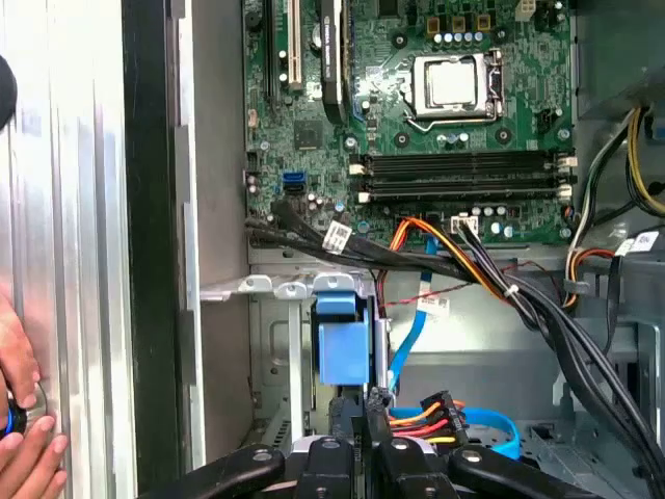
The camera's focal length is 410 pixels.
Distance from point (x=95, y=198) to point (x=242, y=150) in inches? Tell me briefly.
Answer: About 6 inches.
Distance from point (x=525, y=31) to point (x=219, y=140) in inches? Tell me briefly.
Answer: About 9 inches.
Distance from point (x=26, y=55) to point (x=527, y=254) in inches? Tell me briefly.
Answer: About 18 inches.
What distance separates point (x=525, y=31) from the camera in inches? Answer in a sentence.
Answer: Its depth is about 12 inches.
